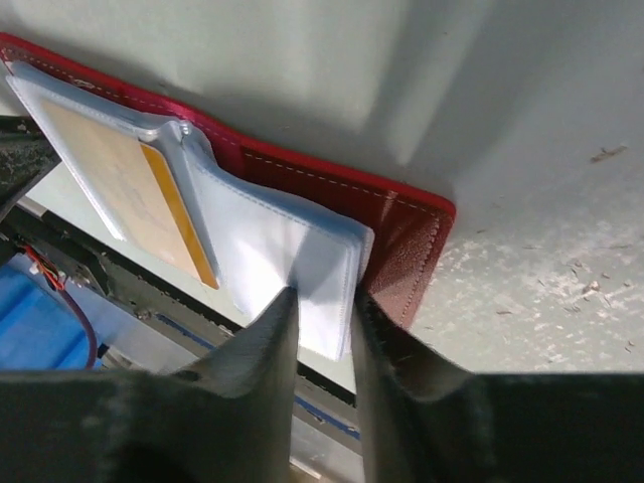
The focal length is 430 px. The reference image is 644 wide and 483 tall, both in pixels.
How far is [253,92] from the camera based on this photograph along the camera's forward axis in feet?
0.351

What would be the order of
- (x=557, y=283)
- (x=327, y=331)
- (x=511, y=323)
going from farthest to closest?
(x=327, y=331) → (x=511, y=323) → (x=557, y=283)

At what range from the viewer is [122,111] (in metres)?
0.129

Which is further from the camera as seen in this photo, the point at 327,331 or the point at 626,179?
the point at 327,331

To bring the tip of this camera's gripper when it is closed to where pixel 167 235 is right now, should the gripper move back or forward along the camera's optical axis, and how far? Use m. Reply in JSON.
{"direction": "forward", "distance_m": 0.029}

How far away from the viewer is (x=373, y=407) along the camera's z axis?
0.301ft

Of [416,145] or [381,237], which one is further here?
[381,237]

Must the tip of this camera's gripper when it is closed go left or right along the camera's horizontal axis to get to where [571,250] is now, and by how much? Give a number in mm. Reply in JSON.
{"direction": "right", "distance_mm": 55}

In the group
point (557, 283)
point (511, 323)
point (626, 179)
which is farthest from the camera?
point (511, 323)

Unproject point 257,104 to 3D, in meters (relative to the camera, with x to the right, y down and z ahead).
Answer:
(-0.016, -0.035, 0.110)

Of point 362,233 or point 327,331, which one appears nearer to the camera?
point 362,233

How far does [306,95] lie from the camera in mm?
100

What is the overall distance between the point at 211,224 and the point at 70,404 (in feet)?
0.384

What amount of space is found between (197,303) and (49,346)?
17.96 inches

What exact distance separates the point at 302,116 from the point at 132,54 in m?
0.054

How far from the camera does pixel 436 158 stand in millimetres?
95

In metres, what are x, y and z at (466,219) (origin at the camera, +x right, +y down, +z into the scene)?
(0.035, -0.005, 0.105)

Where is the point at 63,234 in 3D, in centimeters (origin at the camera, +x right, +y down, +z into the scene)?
(-18.2, -0.5, 30.4)

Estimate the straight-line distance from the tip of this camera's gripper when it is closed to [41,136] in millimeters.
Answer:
127

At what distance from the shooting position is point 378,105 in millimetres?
92

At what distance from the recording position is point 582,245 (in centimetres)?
9.4

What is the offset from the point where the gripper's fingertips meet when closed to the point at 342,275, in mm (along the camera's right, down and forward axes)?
(5, -8, -25)

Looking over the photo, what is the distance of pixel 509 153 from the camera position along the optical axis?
3.36 inches

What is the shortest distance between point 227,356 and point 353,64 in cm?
6.4

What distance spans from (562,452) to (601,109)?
0.062m

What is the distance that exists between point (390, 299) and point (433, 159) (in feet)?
0.202

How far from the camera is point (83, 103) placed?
0.131 metres
